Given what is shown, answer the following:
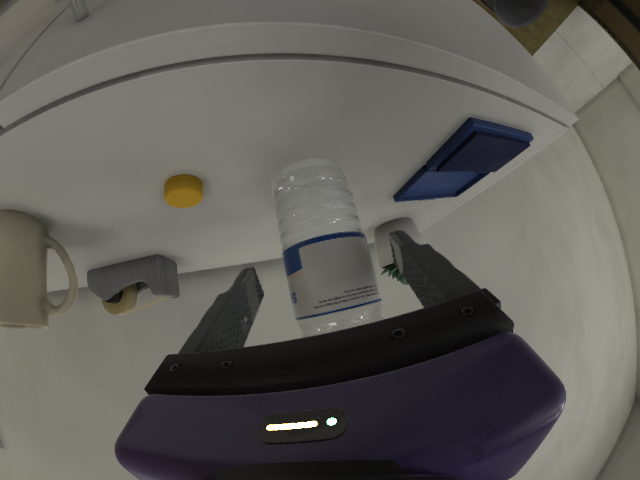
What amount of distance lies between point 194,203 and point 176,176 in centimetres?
2.8

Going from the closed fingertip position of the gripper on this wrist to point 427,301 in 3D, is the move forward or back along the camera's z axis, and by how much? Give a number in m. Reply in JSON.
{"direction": "back", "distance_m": 0.069}

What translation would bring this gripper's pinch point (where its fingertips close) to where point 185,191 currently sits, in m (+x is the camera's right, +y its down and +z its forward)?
(-0.098, -0.052, -0.020)

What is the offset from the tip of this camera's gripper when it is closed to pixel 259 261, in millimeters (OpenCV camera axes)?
(-118, 23, 298)

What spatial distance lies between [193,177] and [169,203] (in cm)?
2.8

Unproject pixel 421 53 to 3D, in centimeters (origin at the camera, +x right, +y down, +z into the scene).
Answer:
(5.5, -10.0, 10.7)

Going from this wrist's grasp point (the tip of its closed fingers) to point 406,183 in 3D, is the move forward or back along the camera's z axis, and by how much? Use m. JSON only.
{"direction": "forward", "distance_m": 0.081}

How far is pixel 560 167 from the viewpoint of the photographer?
95.2 centimetres

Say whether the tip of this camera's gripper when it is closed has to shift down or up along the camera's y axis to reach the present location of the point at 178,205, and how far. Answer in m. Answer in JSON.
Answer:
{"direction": "up", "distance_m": 0.045}

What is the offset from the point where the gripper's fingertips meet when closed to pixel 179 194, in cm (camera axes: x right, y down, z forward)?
(-10.4, -5.1, -1.8)

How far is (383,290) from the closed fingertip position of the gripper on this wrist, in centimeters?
36.7

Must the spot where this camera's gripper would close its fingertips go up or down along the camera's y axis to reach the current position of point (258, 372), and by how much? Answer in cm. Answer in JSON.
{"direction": "down", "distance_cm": 1.8}

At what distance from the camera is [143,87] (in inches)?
3.47

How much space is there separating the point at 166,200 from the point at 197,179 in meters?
0.029

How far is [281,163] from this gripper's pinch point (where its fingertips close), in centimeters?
8.2

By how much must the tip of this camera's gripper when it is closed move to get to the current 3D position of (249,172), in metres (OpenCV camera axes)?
(-0.056, -0.069, 0.004)

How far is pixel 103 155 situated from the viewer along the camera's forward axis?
11.6 centimetres

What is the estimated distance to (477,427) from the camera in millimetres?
31

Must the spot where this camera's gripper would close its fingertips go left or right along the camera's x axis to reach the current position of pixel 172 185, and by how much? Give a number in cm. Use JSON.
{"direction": "left", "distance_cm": 10.8}

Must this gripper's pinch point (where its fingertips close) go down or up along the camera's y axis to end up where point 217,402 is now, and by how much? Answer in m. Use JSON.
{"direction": "down", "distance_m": 0.022}
